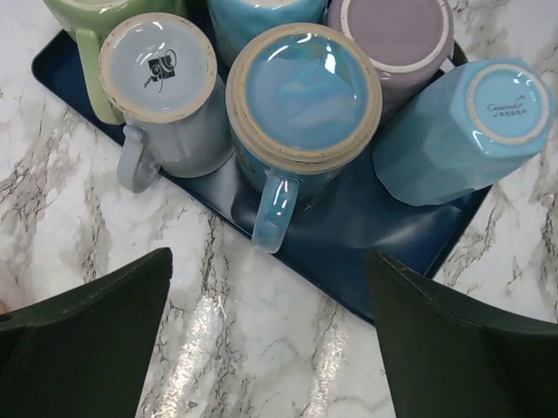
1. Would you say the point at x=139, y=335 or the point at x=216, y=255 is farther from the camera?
Checking the point at x=139, y=335 against the point at x=216, y=255, the farther from the camera turns out to be the point at x=216, y=255.
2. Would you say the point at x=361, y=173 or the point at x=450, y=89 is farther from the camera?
Checking the point at x=361, y=173 against the point at x=450, y=89, the farther from the camera turns out to be the point at x=361, y=173.
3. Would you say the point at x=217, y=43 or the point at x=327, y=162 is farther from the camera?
Checking the point at x=217, y=43 against the point at x=327, y=162, the farther from the camera turns out to be the point at x=217, y=43.
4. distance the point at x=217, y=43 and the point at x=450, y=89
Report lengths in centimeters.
Between the point at x=217, y=43 and the point at x=450, y=89, the distance is 17.9 centimetres.
